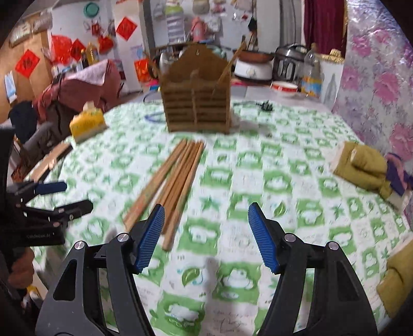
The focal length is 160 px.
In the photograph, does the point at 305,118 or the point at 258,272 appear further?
the point at 305,118

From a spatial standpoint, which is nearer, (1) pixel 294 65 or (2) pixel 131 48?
(1) pixel 294 65

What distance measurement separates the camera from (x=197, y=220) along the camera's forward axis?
0.594 feet

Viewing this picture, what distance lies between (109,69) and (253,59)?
67.23 inches

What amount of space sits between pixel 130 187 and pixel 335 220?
306 millimetres

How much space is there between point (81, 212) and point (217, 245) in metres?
0.157

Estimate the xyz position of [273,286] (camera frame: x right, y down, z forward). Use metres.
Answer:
(0.065, 0.117, 0.110)

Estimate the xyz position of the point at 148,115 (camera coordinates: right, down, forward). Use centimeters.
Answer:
(-18.2, -15.6, 45.8)

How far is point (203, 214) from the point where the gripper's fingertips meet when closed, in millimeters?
63

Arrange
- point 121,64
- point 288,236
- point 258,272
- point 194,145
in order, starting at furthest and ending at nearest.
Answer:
1. point 121,64
2. point 194,145
3. point 258,272
4. point 288,236

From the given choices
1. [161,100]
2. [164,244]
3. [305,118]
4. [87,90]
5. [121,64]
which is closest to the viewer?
[164,244]

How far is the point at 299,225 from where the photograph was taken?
159 mm

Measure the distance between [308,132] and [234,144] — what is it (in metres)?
0.207

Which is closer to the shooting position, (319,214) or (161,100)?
(319,214)

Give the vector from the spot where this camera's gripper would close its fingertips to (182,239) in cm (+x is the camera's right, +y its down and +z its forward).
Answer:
(-2.8, 4.6, 3.4)

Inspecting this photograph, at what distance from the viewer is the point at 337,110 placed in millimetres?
506

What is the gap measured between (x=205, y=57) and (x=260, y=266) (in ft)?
1.243

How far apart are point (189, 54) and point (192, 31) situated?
1.953 m

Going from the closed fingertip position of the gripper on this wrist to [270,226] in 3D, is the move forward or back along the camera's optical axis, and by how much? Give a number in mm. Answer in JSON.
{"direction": "back", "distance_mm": 45}

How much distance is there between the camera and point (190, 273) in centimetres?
13.1

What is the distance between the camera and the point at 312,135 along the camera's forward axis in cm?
32.2

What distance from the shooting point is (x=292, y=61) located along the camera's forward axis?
0.621 m

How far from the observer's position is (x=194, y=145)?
0.307 metres

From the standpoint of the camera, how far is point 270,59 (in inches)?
26.92

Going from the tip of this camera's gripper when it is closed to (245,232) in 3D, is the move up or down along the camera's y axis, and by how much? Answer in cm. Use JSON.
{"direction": "down", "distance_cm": 3.8}

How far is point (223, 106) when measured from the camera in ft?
1.006

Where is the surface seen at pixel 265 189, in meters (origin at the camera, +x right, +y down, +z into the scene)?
(0.083, 0.033, 0.209)
